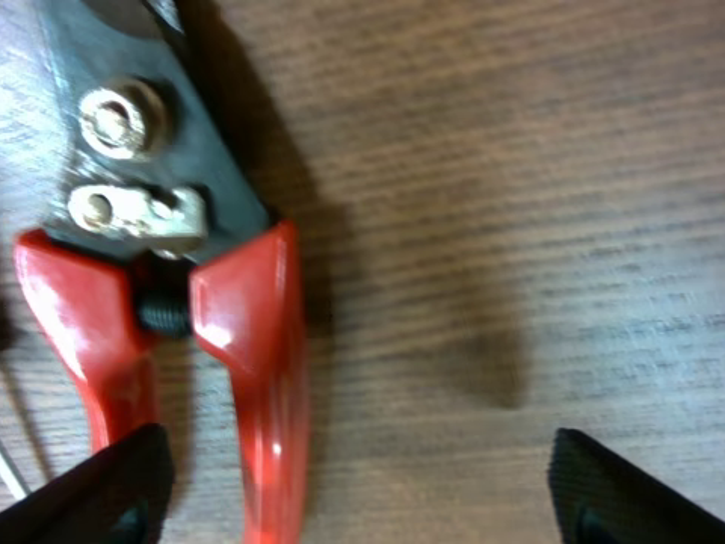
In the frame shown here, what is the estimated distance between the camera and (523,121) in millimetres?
84

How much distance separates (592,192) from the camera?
88mm

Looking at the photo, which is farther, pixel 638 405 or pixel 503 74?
pixel 638 405

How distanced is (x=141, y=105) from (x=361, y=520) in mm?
110

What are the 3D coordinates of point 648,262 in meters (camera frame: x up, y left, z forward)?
(0.002, -0.055, 0.093)

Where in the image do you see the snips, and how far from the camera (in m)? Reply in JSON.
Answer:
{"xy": [209, 316], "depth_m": 0.087}

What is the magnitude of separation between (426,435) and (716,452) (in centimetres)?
6.6

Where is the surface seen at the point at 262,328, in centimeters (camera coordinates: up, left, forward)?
(-1.0, 1.8, 8.8)

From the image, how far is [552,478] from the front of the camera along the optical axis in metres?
0.10

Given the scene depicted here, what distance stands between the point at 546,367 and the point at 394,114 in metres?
0.06

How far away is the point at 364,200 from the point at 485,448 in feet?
0.22

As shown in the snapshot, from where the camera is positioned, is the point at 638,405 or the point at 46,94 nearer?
the point at 46,94

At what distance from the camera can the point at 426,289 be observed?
0.10m

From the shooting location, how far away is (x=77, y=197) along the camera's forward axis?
0.275 feet

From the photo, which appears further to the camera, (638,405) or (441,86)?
(638,405)

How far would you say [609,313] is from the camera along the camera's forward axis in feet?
0.32

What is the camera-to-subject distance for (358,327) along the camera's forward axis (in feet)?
0.34

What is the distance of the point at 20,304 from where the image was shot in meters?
0.10
